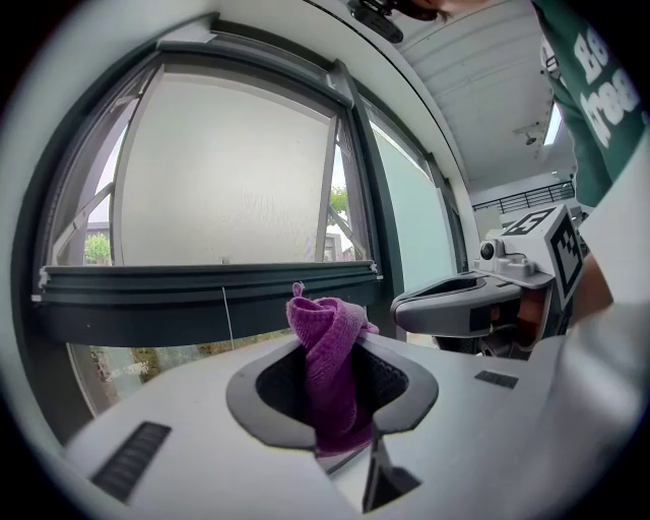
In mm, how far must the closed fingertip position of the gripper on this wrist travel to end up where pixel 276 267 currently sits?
195

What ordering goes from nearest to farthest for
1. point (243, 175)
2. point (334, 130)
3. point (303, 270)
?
point (303, 270)
point (243, 175)
point (334, 130)

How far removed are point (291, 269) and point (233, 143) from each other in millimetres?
459

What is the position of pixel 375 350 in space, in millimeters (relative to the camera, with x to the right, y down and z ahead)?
(25, 47, 70)

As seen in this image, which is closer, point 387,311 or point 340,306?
point 340,306

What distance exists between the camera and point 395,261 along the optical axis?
46.5cm

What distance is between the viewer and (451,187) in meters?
2.140

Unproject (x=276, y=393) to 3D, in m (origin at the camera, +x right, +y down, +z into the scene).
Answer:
(-0.024, 0.066, 0.059)

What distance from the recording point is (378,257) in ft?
1.503

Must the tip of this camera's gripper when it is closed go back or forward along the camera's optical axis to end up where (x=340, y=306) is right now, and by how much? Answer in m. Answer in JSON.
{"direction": "back", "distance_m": 0.026}

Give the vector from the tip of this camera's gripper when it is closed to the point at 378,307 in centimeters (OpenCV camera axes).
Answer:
(16.1, 10.3, 36.1)

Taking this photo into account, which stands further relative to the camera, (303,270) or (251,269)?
(303,270)

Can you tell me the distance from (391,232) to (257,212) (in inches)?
16.87

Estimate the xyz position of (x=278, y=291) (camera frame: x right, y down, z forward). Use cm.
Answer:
(-8.4, 5.8, 26.1)

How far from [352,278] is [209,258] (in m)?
0.384

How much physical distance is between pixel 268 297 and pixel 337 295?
0.163m

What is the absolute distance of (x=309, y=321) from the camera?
7.6 centimetres

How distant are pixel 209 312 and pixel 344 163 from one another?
2.047ft

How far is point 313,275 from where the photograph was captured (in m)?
0.316

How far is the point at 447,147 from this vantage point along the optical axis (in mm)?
1456

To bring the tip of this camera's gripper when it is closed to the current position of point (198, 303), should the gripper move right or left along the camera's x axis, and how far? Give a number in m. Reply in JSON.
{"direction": "left", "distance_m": 0.200}

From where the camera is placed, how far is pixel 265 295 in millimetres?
248

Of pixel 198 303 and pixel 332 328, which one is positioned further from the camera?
pixel 198 303

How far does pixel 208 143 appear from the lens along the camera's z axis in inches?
13.00

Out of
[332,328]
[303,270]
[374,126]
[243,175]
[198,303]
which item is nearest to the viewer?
[332,328]

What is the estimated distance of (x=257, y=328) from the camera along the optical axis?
0.249 m

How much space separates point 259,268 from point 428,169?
233.9 cm
